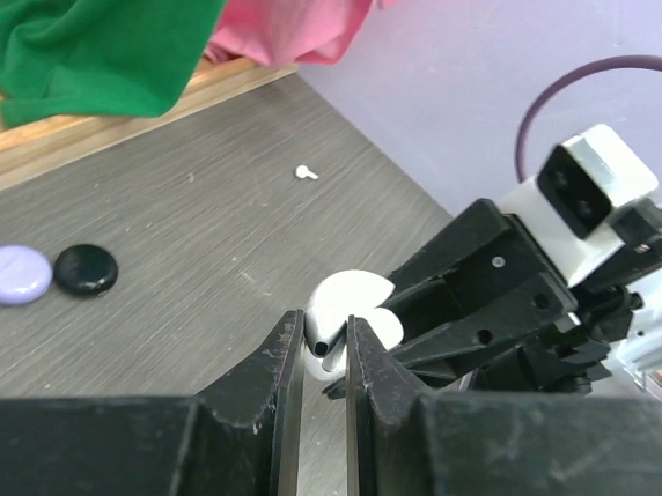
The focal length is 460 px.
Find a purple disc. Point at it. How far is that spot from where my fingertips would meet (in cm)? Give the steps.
Where the fingertips would meet: at (320, 323), depth ≈ 14.9 cm
Purple disc: at (12, 274), depth ≈ 34.3 cm
Forward = object depth - fingertip depth = 34.3 - 14.9 = 19.4 cm
Right of the fingertips ≈ -23.9 cm
Down from the fingertips ≈ -1.5 cm
Straight-line distance = sqrt(forward^2 + right^2 + down^2) = sqrt(19.4^2 + (-23.9)^2 + (-1.5)^2) = 30.8 cm
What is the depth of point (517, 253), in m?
0.23
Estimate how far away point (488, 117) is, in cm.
68.3
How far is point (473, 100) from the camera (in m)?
0.68
